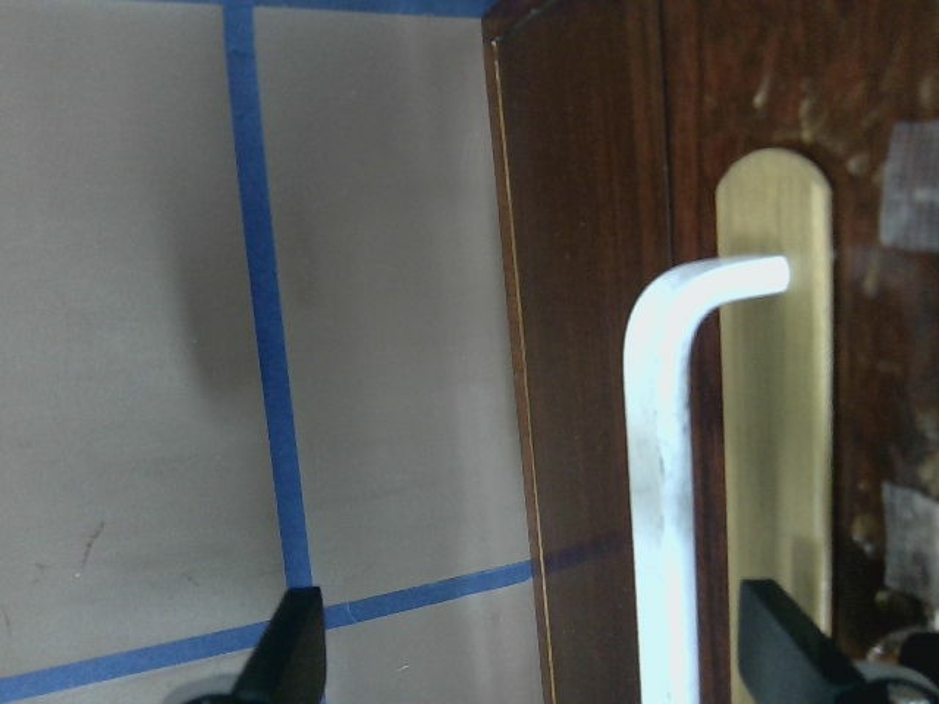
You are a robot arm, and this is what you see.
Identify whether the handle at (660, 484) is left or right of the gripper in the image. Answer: Right
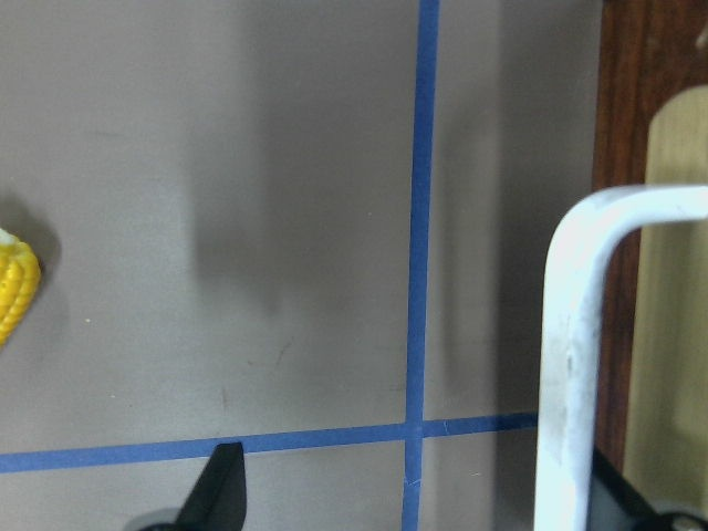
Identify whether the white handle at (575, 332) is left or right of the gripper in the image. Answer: Right
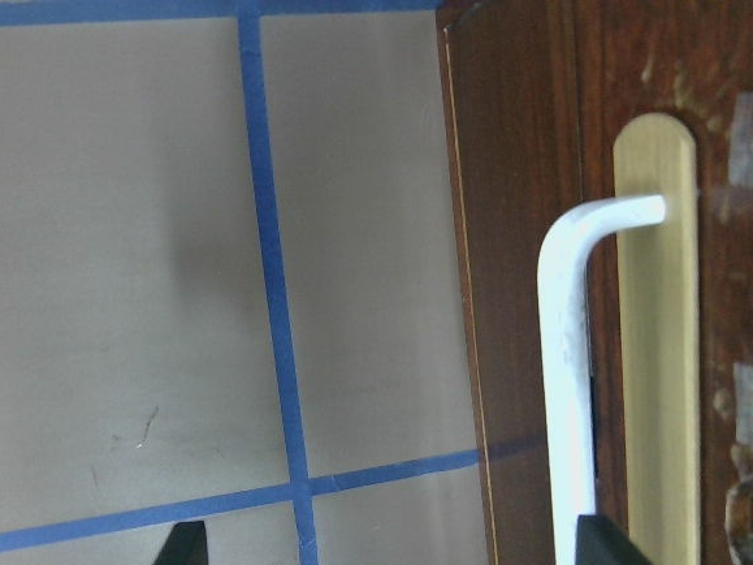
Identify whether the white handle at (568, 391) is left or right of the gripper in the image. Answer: Right
